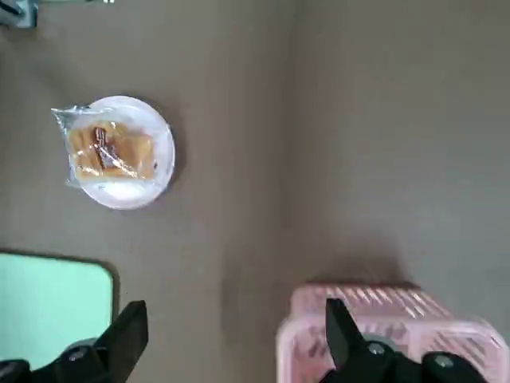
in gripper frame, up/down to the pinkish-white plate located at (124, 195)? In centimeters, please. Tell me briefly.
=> Estimate: 0.7 centimetres up.
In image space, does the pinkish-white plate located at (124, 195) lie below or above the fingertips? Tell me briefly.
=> In the frame, the pinkish-white plate located at (124, 195) is above the fingertips.
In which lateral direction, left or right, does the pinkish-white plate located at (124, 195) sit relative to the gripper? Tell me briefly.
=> Going by the photo, left.
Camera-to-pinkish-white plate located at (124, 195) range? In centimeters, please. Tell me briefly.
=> Close to 53.2 centimetres.
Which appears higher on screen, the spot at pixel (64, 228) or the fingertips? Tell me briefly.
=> The spot at pixel (64, 228) is higher in the picture.
